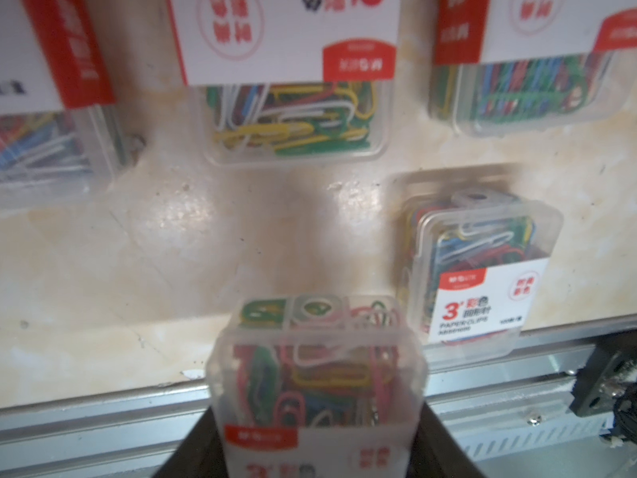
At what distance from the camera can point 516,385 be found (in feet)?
0.60

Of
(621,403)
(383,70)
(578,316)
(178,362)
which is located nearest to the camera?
(383,70)

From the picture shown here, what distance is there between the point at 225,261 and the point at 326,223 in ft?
0.14

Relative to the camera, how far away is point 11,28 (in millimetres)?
52

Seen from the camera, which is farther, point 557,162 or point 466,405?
point 466,405

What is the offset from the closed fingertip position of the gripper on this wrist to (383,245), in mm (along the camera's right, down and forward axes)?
(29, -47, 22)

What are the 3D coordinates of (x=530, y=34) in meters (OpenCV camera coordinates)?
(0.054, -0.048, 0.068)

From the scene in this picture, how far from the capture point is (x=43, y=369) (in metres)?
0.12

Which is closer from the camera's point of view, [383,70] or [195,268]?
[383,70]

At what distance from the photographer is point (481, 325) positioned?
0.370 feet

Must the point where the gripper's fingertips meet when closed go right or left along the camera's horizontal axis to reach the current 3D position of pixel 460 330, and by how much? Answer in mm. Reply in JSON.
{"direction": "right", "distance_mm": 59}

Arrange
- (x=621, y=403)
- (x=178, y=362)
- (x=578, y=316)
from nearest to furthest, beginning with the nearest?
(x=178, y=362) → (x=578, y=316) → (x=621, y=403)

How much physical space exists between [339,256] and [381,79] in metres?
0.07

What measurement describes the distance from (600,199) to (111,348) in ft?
0.77

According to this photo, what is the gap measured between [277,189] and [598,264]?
17.8 cm

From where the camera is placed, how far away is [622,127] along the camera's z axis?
0.11 meters

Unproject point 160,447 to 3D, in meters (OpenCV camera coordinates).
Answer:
(-0.091, 0.111, 0.154)

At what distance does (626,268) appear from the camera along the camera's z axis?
0.15 metres

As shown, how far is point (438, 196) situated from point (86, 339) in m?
0.16

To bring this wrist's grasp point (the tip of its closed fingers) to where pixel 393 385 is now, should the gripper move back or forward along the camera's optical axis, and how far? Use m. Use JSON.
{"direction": "back", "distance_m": 0.031}

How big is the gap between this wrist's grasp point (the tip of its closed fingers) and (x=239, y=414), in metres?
0.04

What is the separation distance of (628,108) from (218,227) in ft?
0.56

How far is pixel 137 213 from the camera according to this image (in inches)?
3.71

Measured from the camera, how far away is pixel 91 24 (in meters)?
0.07

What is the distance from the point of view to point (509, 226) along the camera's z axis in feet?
0.33

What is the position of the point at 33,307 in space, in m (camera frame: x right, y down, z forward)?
(-0.111, 0.025, 0.104)
